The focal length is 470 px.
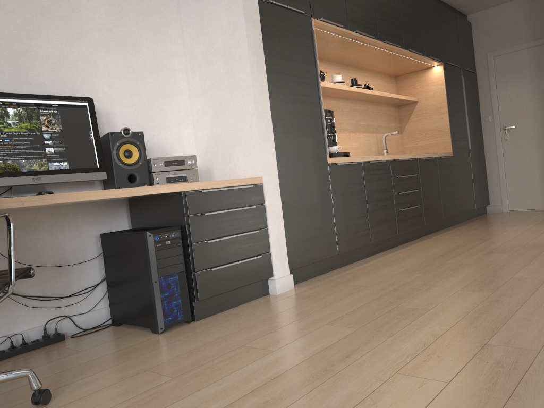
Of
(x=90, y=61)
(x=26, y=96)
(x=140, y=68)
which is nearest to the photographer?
(x=26, y=96)

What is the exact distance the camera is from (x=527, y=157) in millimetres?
6088

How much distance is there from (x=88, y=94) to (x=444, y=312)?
2269mm

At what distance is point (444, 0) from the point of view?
18.7 feet

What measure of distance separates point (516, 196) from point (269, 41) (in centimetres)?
460

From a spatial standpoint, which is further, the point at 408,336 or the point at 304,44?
the point at 304,44

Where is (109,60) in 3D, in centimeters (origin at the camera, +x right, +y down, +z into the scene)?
(-99, -88, 288)

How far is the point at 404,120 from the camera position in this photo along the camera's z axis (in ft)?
19.1

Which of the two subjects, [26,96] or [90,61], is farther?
[90,61]

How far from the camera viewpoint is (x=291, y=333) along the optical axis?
7.02 feet

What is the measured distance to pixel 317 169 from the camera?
11.2ft

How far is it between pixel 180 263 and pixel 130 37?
5.01 ft

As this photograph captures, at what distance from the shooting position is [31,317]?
7.98 ft

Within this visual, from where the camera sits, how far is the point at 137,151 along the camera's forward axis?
8.74 feet

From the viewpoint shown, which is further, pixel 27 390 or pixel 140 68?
pixel 140 68

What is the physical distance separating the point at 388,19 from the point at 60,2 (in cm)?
298

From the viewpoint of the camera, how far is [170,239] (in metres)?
2.44

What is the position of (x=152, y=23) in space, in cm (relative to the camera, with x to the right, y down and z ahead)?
(-80, -120, 313)

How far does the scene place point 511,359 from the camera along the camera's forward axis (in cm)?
158

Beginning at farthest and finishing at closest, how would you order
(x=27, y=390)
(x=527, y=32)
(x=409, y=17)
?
(x=527, y=32) → (x=409, y=17) → (x=27, y=390)

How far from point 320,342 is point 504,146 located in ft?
17.5

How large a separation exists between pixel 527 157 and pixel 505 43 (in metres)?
1.51

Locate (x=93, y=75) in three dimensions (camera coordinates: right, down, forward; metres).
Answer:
(-1.06, -0.76, 2.79)
